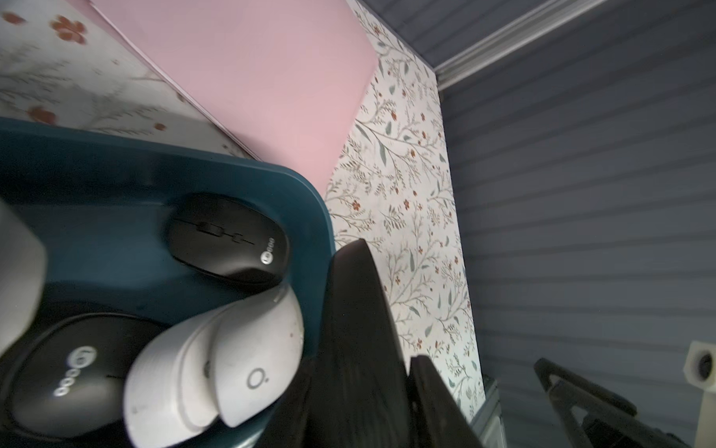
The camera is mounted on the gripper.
**Question:** How far from the camera would you say the black mouse at (62,372) is, in inches? Tell me briefly.
**Answer:** Maybe 5.1 inches.

**Question:** Less than 5.6 inches between the lens and point (192,62)? Yes or no?
**Answer:** no

**Question:** From the camera's point of view, which is nearer: point (644,295) or point (158,409)? Tell me briefly.
**Answer:** Point (158,409) is closer.

**Question:** I need to know which of point (104,430) and point (387,30) is farther from the camera. Tell me briefly.
**Answer:** The farther one is point (387,30).

